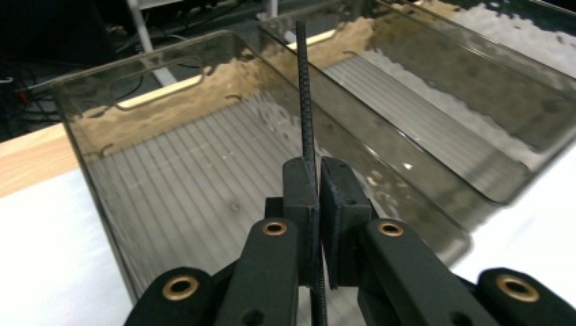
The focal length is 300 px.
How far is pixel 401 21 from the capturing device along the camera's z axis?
0.35m

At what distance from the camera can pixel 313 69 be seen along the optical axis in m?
0.25

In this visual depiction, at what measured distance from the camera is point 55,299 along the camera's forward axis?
0.654 ft

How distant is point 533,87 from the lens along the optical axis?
0.28 meters

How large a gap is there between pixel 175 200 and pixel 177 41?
5.219 feet

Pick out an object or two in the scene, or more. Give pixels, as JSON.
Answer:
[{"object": "black chopstick", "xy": [306, 95]}]

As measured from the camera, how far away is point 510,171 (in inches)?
11.17

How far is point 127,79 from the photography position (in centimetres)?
25.6

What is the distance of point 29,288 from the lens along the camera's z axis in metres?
0.20

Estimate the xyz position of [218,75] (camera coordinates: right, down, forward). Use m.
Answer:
(-0.072, -0.090, 0.300)

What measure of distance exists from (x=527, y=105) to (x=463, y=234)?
8.43 inches

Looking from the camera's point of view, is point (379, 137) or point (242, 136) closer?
point (379, 137)

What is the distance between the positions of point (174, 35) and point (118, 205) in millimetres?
1634

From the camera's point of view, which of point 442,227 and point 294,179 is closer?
point 294,179

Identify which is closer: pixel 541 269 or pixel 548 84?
pixel 541 269

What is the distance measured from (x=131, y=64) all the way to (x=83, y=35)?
1.17 metres

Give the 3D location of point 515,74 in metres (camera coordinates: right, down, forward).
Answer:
(0.221, -0.087, 0.284)

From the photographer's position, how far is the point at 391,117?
32.5cm
